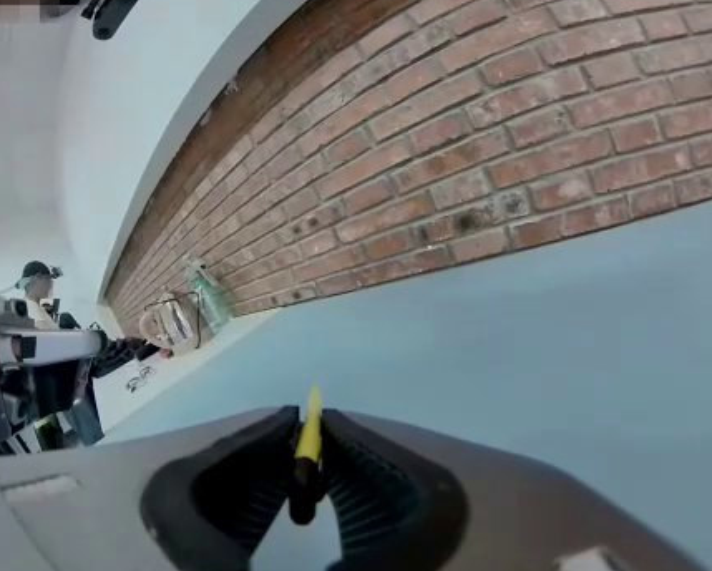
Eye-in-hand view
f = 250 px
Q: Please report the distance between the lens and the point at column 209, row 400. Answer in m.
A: 0.355 m.
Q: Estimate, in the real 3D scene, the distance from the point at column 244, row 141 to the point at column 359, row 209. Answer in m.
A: 0.389 m.
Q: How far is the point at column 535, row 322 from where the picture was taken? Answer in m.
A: 0.265 m.
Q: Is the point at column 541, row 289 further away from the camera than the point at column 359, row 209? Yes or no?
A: No.
